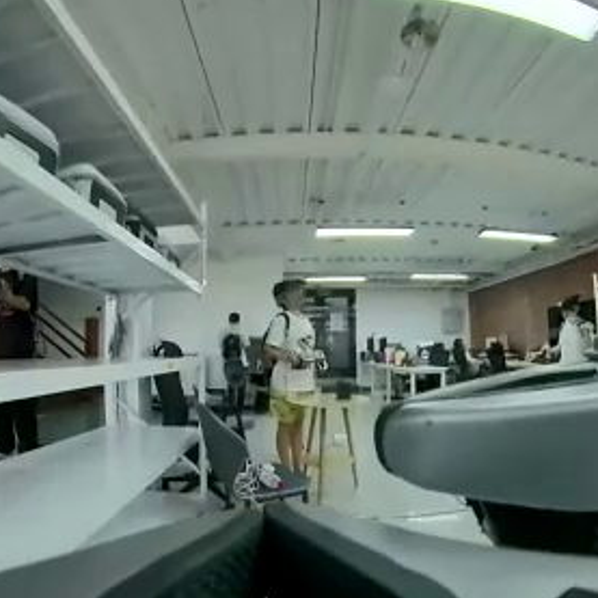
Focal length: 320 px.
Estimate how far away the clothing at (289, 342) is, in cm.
250.5
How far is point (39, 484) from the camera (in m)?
0.883
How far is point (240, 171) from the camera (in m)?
3.150
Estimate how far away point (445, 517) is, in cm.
176.9
